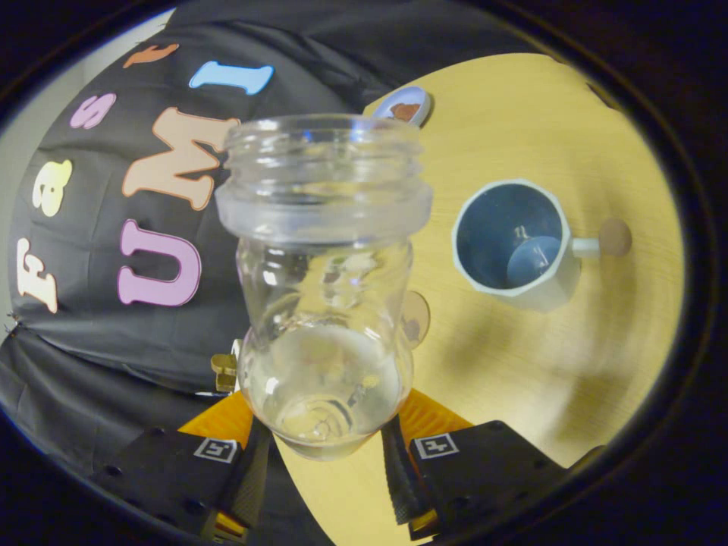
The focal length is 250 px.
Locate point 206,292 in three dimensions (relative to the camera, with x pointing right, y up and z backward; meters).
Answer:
(-0.478, -0.065, -0.650)

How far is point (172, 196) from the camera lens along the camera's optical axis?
0.532 metres

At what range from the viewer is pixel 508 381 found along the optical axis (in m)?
0.182

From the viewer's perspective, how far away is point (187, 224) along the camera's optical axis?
0.579m

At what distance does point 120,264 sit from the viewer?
486 mm

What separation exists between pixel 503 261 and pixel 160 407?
92.7 cm

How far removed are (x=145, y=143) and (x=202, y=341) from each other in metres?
0.792

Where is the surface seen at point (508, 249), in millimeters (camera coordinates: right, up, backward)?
(138, 27, -207)

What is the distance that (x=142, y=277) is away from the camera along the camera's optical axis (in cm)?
53.6

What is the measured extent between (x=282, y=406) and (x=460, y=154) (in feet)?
1.290

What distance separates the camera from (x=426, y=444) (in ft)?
0.215

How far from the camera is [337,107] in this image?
26.07 inches

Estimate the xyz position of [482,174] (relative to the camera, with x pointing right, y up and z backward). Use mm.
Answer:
(159, 147, -275)

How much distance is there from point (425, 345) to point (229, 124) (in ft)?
2.712

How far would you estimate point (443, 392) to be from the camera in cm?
23.6

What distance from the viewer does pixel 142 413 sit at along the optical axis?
15.29 inches

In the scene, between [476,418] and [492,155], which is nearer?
[476,418]

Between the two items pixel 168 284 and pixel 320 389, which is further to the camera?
pixel 168 284

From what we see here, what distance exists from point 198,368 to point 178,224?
575mm

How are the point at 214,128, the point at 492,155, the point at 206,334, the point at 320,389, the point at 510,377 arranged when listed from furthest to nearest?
the point at 206,334
the point at 214,128
the point at 492,155
the point at 510,377
the point at 320,389

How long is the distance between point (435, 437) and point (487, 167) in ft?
1.083

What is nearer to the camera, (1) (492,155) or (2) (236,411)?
(2) (236,411)

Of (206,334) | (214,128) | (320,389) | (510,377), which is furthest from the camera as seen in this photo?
(206,334)
